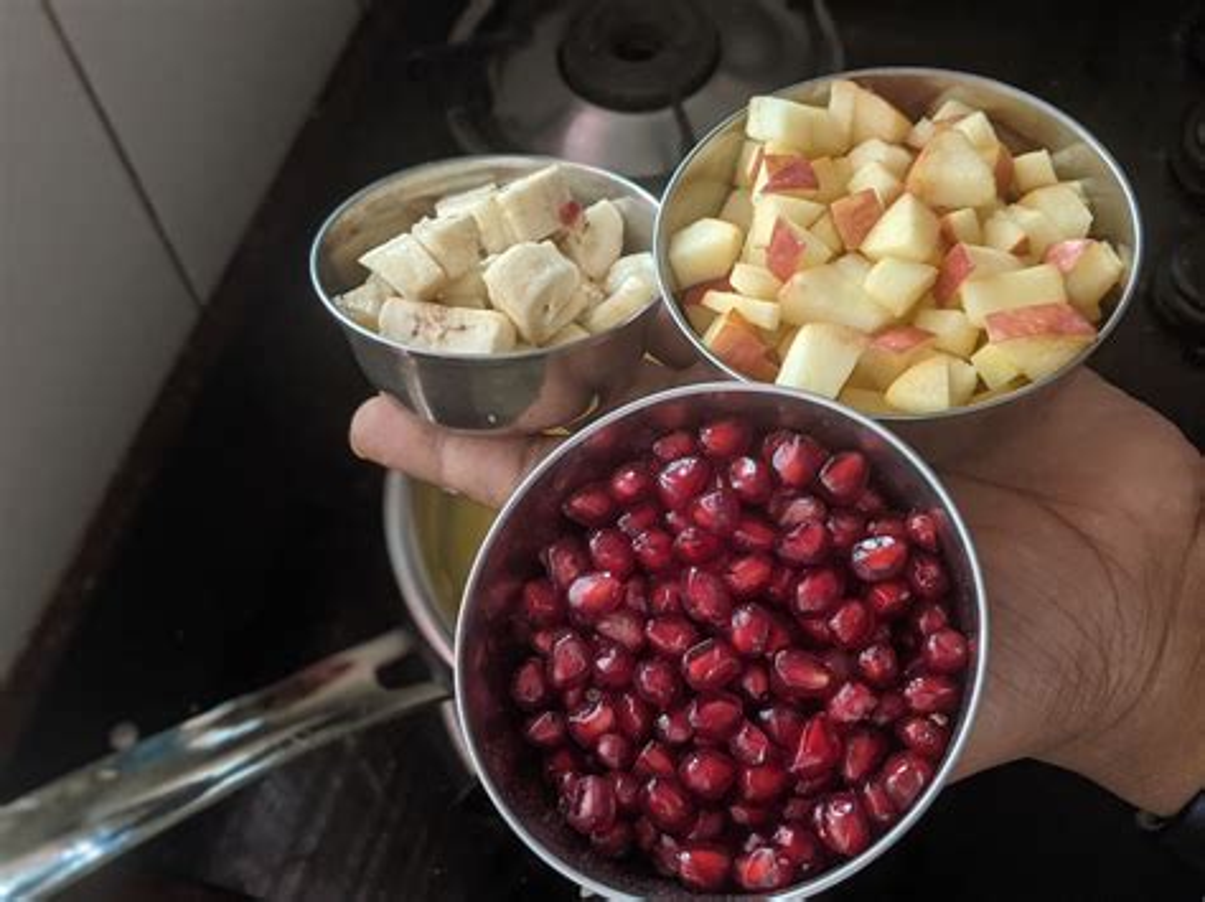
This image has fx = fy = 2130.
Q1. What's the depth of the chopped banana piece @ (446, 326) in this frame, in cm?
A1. It's about 43.9 cm away.

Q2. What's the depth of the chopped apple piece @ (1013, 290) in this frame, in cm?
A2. It's about 43.0 cm away.

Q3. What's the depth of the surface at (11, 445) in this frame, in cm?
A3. It's about 48.9 cm away.

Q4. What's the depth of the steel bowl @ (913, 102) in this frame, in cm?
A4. It's about 47.1 cm away.

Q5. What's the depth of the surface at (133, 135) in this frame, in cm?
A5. It's about 50.6 cm away.

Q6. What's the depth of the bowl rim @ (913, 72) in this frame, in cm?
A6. It's about 46.4 cm away.

